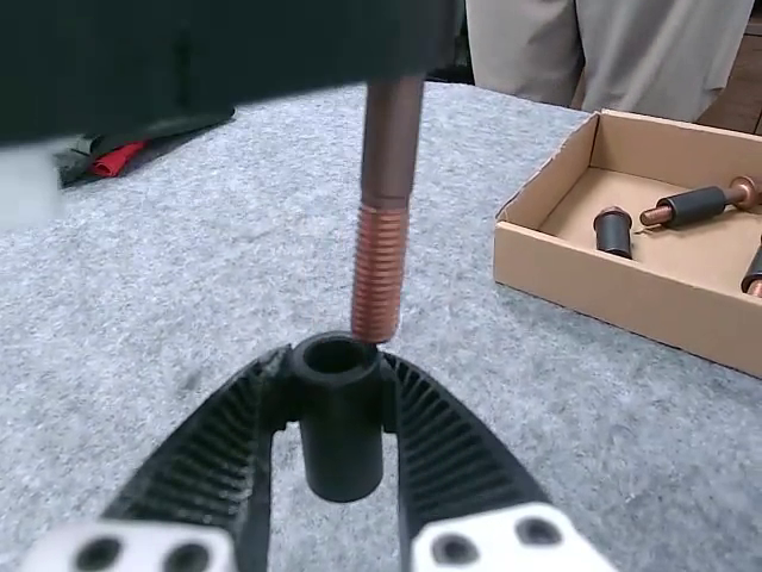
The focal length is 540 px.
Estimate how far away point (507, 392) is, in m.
0.25
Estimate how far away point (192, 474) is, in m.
0.09
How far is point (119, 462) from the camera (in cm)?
25.1
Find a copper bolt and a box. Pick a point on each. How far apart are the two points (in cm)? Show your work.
Copper bolt: at (393, 107), depth ≈ 10.2 cm
Box: at (675, 294), depth ≈ 24.4 cm
Offset in the image plane ≈ 13.7 cm
Depth offset = 24.4 − 10.2 = 14.2 cm
Total distance = √(offset in the image plane² + depth offset²) = √(13.7² + 14.2²) = 19.7 cm
